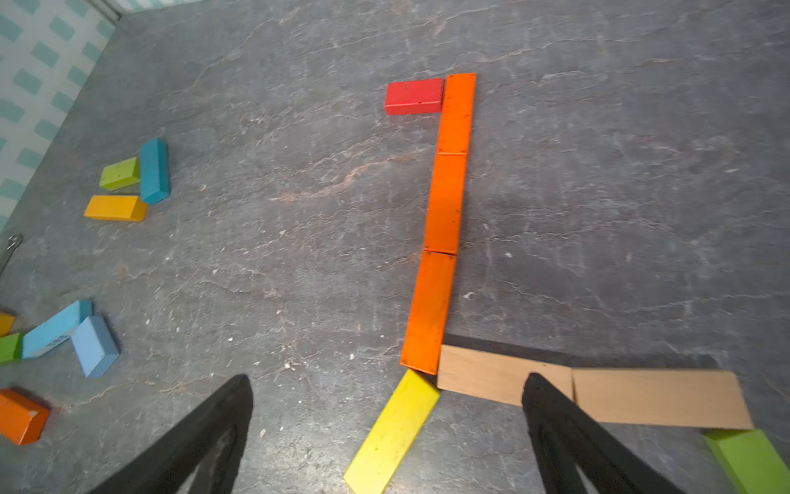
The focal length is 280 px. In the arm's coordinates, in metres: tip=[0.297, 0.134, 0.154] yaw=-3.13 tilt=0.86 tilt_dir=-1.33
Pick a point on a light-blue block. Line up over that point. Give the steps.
Light-blue block: pixel (91, 338)
Going straight down, the gripper lands at: (432, 374)
Gap right in the image ~ -0.378 m
Gap up in the image ~ 0.024 m
Image right, in the arm's axes = (cos(yaw), sin(yaw)) = (cos(-3.13), sin(-3.13)) = (-1.000, -0.012)
Image up, in the arm's axes = (-sin(yaw), cos(yaw)) = (0.012, -1.000)
Move = gap right * image right + gap up * image up = -0.378 * (-1.000, -0.012) + 0.024 * (0.012, -1.000) = (0.378, -0.019) m
Target = tip + move = (0.297, 0.134) + (0.378, -0.019) = (0.675, 0.115) m
Distance to move = sqrt(0.378**2 + (-0.019)**2) = 0.378 m
Lined up to begin with (within 0.02 m)? 0.378 >= 0.02, so no
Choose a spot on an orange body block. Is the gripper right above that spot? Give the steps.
Orange body block: pixel (437, 264)
Going straight down, the gripper lands at: (432, 374)
Gap right in the image ~ 0.009 m
Gap up in the image ~ 0.080 m
Image right, in the arm's axes = (cos(yaw), sin(yaw)) = (cos(-3.13), sin(-3.13)) = (-1.000, -0.012)
Image up, in the arm's axes = (-sin(yaw), cos(yaw)) = (0.012, -1.000)
Move = gap right * image right + gap up * image up = 0.009 * (-1.000, -0.012) + 0.080 * (0.012, -1.000) = (-0.008, -0.080) m
Target = tip + move = (0.297, 0.134) + (-0.008, -0.080) = (0.289, 0.054) m
Distance to move = sqrt((-0.008)**2 + (-0.080)**2) = 0.080 m
Lined up (within 0.02 m)? 0.080 >= 0.02, so no
